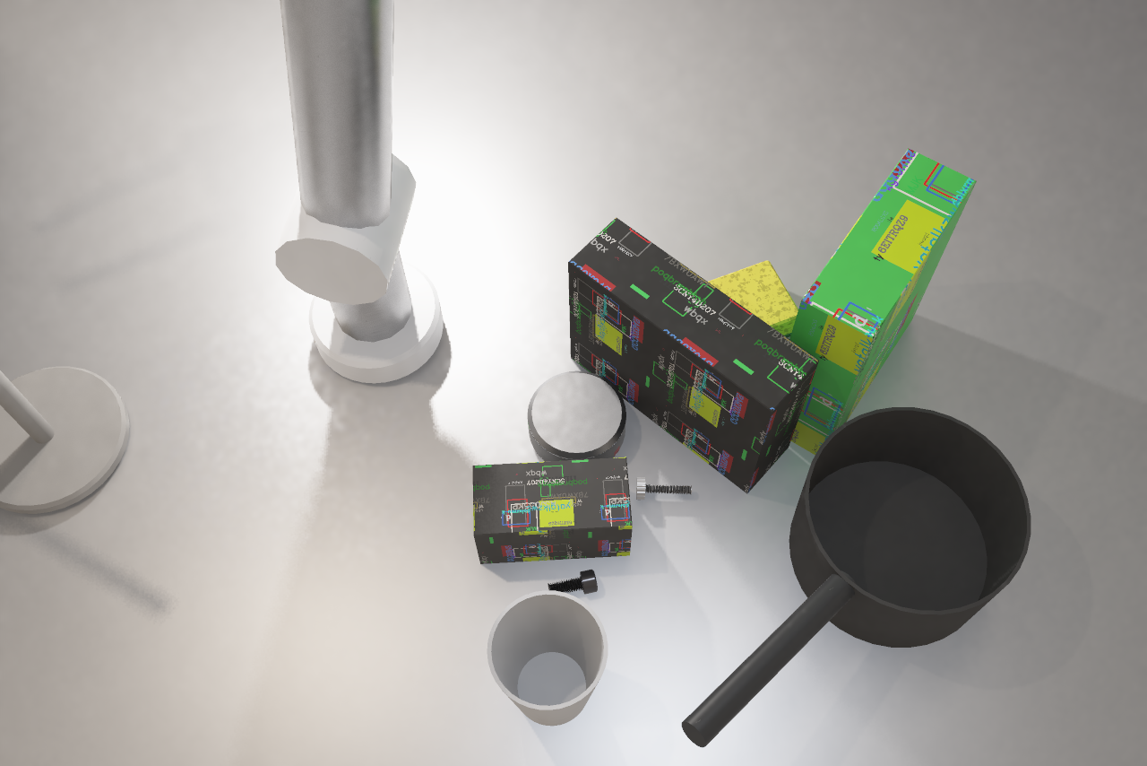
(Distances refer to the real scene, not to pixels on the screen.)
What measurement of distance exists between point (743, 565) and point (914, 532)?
147 millimetres

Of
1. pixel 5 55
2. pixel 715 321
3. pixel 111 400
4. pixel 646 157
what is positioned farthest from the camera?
pixel 5 55

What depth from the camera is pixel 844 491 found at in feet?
3.229

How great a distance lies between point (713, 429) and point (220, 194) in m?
0.555

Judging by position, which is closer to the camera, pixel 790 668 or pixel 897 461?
pixel 790 668

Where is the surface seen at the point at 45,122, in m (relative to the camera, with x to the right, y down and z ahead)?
(-0.546, -0.269, 1.196)

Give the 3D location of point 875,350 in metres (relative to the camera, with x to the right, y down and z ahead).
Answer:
(0.234, -0.025, 0.897)

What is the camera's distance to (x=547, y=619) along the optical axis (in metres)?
0.870

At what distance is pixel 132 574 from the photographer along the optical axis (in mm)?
960

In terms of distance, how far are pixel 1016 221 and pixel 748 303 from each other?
0.296 meters

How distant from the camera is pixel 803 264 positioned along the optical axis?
1101mm

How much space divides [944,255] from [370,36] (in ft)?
2.059

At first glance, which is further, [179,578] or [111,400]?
[111,400]

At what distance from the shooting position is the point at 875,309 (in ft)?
2.739

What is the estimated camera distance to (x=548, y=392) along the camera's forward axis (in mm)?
998

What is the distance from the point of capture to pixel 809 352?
2.909 ft

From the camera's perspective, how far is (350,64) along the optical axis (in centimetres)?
72.0
